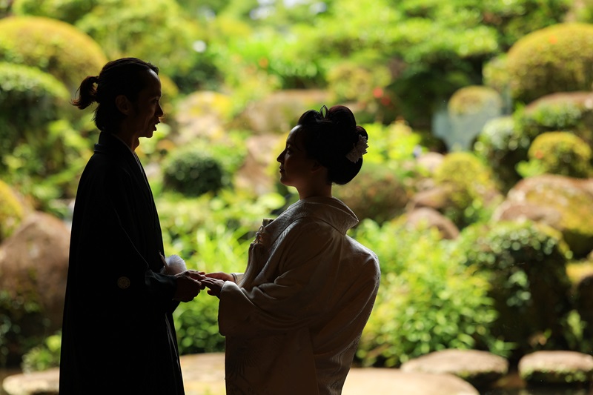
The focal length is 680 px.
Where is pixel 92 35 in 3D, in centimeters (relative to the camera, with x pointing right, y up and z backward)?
(-287, 228, -949)

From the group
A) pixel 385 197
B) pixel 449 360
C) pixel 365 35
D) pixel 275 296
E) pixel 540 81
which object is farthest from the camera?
pixel 365 35

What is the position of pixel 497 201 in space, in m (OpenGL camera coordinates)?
(2.11, -0.04, -7.12)

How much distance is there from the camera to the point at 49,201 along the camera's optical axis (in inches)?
270

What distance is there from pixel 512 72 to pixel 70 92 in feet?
17.7

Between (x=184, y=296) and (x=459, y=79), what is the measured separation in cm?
769

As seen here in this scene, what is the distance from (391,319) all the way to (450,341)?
47cm

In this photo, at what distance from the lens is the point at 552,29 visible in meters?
8.33

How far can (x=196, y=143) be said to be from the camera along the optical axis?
8.03 m

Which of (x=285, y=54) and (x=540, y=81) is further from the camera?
(x=285, y=54)

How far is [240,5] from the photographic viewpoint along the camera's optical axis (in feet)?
44.2

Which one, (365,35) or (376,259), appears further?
(365,35)

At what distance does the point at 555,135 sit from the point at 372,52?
11.5ft

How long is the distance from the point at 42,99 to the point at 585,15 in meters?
6.97

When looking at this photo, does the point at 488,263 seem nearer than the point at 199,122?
Yes

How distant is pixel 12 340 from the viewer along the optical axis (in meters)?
5.36

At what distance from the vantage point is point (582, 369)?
4660 millimetres

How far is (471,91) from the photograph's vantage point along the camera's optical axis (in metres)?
8.45

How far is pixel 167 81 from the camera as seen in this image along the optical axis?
9781 mm

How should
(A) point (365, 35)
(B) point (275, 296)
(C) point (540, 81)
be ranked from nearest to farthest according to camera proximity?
(B) point (275, 296) < (C) point (540, 81) < (A) point (365, 35)

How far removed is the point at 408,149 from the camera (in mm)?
7672

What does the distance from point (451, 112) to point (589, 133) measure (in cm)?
173

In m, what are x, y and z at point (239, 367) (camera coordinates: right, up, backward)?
(-0.16, -0.47, -1.89)
